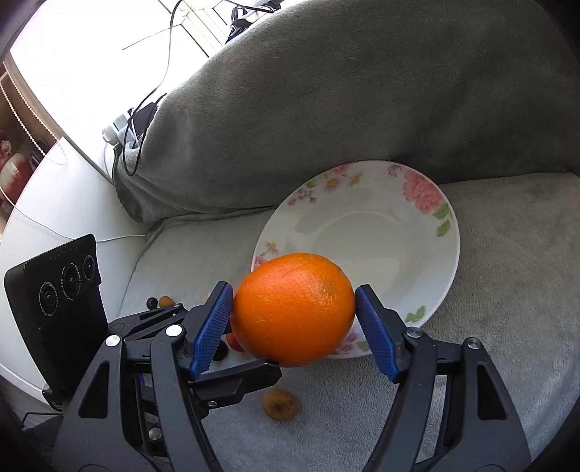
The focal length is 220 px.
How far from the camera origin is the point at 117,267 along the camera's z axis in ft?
1.439

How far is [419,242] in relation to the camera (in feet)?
0.500

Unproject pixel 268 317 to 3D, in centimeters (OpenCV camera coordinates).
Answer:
(-1.1, 4.0, 9.6)

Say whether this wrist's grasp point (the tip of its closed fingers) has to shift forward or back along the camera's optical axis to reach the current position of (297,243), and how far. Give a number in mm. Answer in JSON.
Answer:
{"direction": "forward", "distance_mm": 92}

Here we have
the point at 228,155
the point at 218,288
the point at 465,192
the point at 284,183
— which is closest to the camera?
the point at 218,288

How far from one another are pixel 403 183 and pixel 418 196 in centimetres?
2.0

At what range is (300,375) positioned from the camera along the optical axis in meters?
0.154

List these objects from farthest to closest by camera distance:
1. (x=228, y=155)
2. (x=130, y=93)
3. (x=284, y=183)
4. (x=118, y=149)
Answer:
(x=130, y=93), (x=118, y=149), (x=284, y=183), (x=228, y=155)

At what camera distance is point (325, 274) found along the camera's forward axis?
106 millimetres

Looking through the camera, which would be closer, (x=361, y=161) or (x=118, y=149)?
(x=361, y=161)

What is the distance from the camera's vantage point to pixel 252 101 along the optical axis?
0.534 feet

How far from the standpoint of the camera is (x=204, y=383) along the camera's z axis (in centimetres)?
8.2

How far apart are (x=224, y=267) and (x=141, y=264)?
1.092 ft

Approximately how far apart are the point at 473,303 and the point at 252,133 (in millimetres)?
233

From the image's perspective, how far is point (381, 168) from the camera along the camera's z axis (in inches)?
7.63

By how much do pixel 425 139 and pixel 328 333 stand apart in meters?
0.168

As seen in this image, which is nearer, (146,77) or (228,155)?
(228,155)

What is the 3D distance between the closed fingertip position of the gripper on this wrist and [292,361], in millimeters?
43

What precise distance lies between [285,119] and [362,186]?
9.6cm

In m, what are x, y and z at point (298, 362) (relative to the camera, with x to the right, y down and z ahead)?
(0.003, 0.067, 0.098)

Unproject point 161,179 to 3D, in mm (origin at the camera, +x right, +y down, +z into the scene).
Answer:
(-197, -76, 294)

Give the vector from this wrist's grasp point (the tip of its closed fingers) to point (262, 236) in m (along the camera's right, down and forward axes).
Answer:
(-0.031, -0.029, 0.097)

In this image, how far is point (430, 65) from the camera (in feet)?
0.320

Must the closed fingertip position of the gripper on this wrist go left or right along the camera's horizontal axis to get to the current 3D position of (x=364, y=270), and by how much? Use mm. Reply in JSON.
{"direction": "right", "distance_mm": 59}

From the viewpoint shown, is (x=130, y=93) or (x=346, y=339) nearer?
(x=346, y=339)

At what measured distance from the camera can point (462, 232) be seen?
0.483 ft

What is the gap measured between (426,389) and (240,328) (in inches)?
3.51
